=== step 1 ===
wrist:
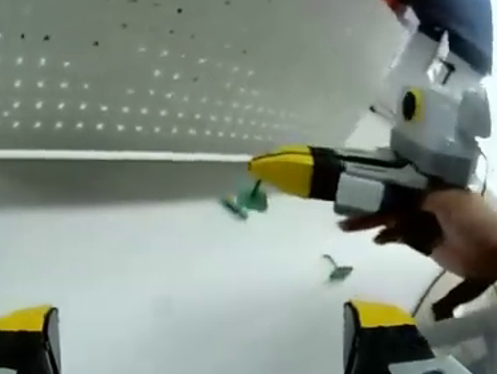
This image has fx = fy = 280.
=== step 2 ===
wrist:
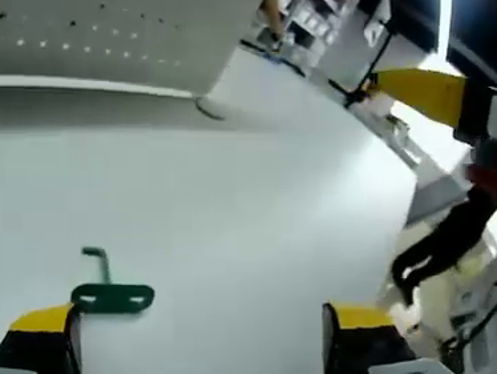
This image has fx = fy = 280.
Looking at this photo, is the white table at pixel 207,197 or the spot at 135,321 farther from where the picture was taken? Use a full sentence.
Checking the white table at pixel 207,197 against the spot at 135,321, the farther from the camera turns out to be the white table at pixel 207,197.
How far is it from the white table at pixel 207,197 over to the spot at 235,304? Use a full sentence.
A straight line from the white table at pixel 207,197 to the spot at 235,304 would be 4.1 inches long.
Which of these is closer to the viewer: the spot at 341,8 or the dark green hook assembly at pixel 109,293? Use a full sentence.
Of the two, the spot at 341,8 and the dark green hook assembly at pixel 109,293, the one nearest the camera is the dark green hook assembly at pixel 109,293.
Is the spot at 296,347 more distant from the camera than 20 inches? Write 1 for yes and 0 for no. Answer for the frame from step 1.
0
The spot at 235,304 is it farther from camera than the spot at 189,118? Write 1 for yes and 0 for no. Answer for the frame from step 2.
0
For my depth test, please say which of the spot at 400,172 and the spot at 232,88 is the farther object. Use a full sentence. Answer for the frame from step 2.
Of the spot at 400,172 and the spot at 232,88, the more remote from the camera is the spot at 400,172.
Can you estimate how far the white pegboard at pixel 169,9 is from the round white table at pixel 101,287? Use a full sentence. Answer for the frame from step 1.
The distance separating the round white table at pixel 101,287 and the white pegboard at pixel 169,9 is roughly 11.0 inches.
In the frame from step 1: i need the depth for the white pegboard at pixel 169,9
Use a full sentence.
The camera sees the white pegboard at pixel 169,9 at a depth of 9.5 inches.
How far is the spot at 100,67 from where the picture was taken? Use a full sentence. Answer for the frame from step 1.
As far as I can tell, the spot at 100,67 is 9.6 inches from the camera.
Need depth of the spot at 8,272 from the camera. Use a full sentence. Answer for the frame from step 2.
Along the camera's viewing axis, the spot at 8,272 is 4.1 inches out.
